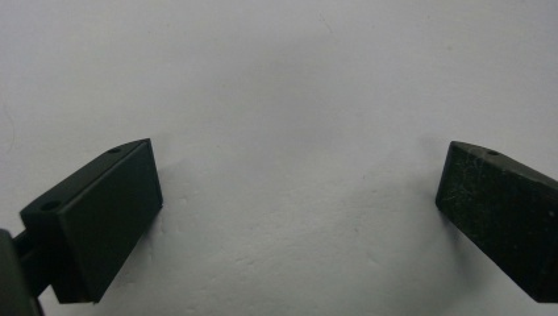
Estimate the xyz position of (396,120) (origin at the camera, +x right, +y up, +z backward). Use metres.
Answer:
(0.052, 0.017, -0.126)

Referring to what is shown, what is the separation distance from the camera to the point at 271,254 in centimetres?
10.8

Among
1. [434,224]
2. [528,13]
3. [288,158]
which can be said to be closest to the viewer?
[434,224]

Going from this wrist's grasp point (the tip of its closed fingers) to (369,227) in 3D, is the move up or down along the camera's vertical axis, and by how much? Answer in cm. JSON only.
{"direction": "down", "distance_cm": 2.4}

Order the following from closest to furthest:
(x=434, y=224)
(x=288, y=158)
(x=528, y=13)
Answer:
(x=434, y=224), (x=288, y=158), (x=528, y=13)

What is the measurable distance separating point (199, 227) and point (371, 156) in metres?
0.076

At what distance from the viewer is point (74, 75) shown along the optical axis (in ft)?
0.461

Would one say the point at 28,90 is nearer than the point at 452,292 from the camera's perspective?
No

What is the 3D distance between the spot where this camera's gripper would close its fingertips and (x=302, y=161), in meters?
0.008

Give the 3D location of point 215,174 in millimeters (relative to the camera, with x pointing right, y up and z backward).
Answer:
(-27, -7, -120)

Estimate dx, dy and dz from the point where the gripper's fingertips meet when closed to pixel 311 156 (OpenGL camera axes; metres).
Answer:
(0.004, 0.003, -0.009)

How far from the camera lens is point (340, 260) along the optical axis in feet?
0.348

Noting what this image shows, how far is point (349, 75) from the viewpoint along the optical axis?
0.136m

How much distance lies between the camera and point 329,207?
113 mm

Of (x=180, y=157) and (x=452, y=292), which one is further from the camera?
(x=180, y=157)

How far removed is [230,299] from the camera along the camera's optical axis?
104mm

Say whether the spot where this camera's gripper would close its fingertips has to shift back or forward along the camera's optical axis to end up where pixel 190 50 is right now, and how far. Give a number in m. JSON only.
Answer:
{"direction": "forward", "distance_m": 0.031}

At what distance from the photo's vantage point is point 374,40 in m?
0.145

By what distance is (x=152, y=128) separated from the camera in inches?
5.03

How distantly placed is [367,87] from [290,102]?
3.7 cm

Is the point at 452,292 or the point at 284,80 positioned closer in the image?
the point at 452,292

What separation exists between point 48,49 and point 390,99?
6.87 inches

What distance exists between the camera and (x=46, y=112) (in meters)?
0.134

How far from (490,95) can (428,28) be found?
0.047 metres

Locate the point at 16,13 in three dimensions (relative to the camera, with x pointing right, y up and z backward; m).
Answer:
(-0.145, 0.080, -0.157)

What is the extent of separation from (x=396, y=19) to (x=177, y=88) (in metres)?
0.119

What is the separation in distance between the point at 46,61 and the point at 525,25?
24.8 cm
